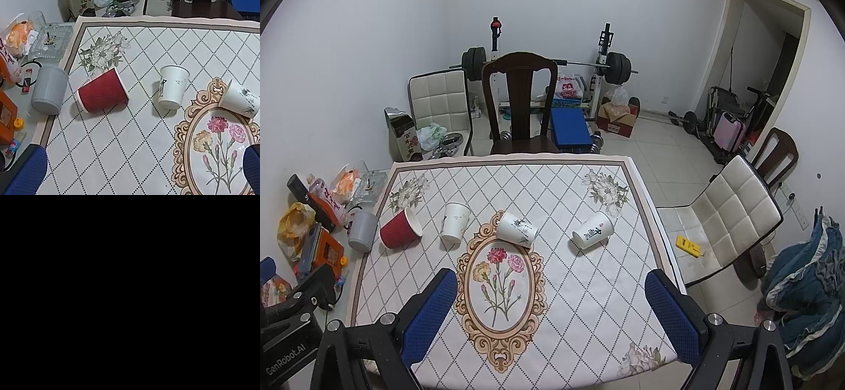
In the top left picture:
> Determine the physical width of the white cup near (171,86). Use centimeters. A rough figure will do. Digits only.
6
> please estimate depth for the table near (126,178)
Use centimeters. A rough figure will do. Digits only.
48
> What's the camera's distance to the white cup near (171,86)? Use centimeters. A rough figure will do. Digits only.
55
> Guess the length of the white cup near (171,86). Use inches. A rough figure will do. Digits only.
4
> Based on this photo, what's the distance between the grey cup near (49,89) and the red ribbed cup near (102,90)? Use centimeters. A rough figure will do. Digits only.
14
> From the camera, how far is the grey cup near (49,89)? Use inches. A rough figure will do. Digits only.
22
